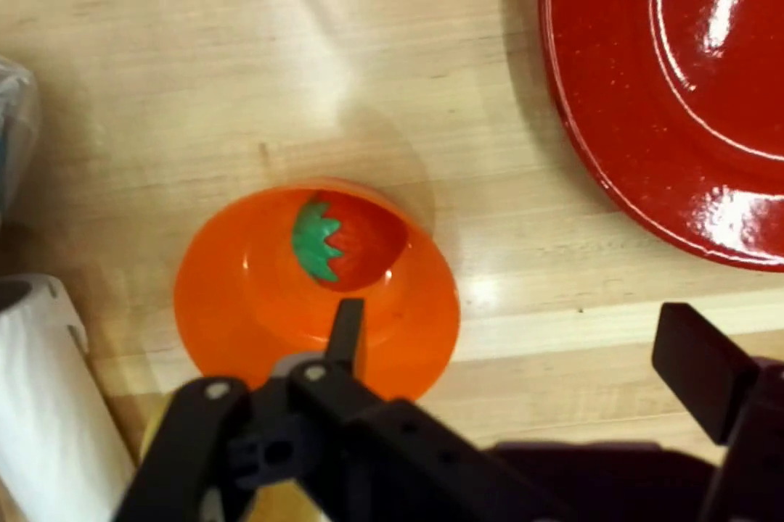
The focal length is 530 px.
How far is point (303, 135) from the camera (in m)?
0.24
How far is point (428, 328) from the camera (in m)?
0.25
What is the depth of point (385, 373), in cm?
24.9
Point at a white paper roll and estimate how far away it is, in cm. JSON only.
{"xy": [41, 406], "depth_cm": 24.4}
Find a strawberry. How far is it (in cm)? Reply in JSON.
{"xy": [358, 243], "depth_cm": 24.6}
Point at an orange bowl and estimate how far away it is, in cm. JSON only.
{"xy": [239, 267], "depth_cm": 24.8}
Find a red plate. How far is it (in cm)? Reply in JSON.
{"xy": [604, 164], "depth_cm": 21.6}
